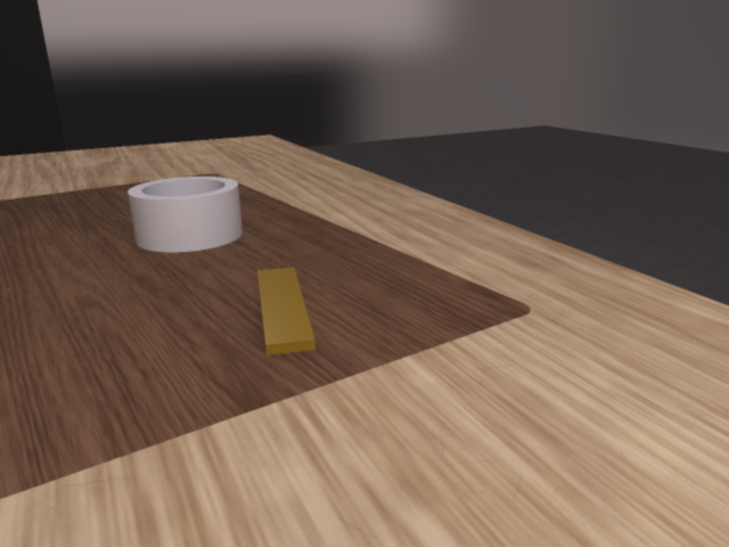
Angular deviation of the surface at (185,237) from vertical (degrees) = 0
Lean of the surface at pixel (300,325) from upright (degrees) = 90
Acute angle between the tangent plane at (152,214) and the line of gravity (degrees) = 0
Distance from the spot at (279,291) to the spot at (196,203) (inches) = 6.0
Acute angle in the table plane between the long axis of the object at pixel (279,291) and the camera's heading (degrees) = 11
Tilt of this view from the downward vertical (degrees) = 69
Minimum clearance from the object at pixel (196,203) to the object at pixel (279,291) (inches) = 3.8
